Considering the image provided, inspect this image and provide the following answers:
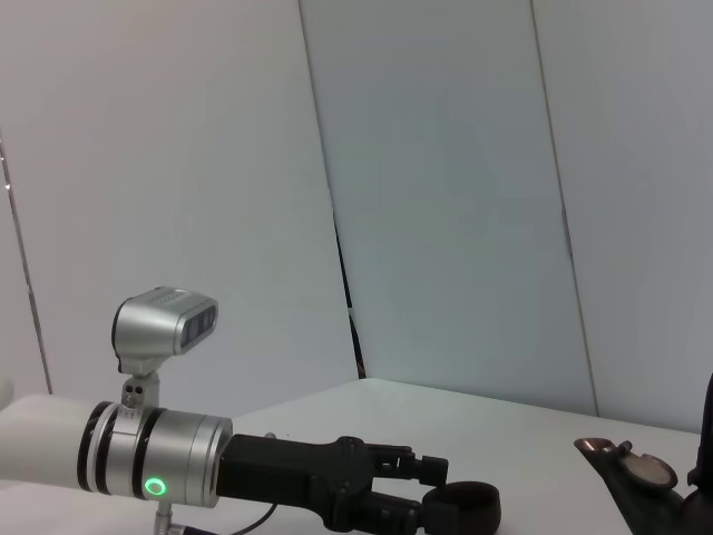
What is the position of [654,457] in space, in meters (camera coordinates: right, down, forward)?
(0.135, 0.088, 0.318)

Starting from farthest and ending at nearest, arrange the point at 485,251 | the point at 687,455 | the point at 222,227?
the point at 222,227 > the point at 485,251 > the point at 687,455

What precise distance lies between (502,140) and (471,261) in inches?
5.74

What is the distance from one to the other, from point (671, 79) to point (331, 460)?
0.401m

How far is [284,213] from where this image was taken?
937 mm

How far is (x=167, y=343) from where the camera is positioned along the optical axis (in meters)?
0.401

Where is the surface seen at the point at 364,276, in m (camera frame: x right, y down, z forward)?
(0.001, 0.011, 0.960)

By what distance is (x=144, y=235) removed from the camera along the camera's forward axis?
0.825m

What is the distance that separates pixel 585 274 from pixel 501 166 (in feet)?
0.472

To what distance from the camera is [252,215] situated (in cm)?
90.9

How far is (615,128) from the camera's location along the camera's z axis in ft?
1.951

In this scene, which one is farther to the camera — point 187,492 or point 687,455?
point 687,455

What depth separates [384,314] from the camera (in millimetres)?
938

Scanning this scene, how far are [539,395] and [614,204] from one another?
0.756 feet

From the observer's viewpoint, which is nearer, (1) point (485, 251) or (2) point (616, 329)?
(2) point (616, 329)

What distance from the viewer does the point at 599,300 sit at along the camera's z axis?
0.644 metres

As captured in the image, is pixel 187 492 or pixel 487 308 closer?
pixel 187 492

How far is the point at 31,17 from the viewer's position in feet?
2.489

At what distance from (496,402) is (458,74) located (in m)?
0.367

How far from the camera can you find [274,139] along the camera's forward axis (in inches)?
36.62

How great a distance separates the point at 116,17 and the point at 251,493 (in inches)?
25.03

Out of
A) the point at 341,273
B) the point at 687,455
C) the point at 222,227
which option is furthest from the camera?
the point at 341,273

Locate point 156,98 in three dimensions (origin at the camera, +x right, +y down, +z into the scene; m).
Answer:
(-0.256, -0.210, 0.837)
